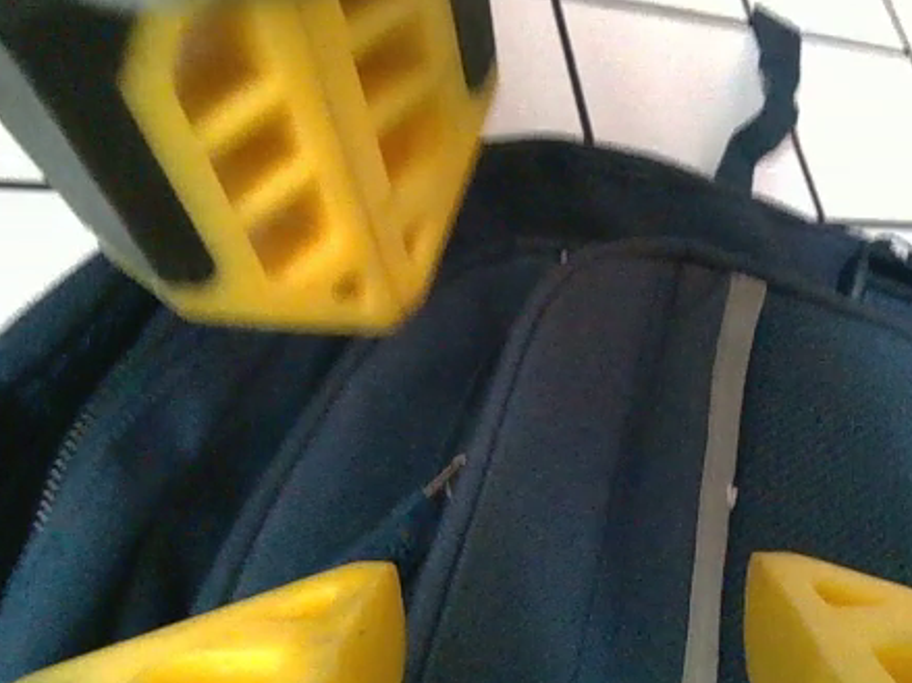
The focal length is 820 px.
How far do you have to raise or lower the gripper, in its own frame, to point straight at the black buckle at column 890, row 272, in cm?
4.3 cm down
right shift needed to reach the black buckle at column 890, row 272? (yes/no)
yes
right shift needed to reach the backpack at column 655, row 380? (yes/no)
yes
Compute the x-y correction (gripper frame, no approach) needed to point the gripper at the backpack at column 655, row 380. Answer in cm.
2.0 cm right, 2.4 cm down
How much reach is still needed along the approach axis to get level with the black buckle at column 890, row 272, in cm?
about 17.8 cm
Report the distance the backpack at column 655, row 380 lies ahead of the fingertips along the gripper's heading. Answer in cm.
about 8.2 cm
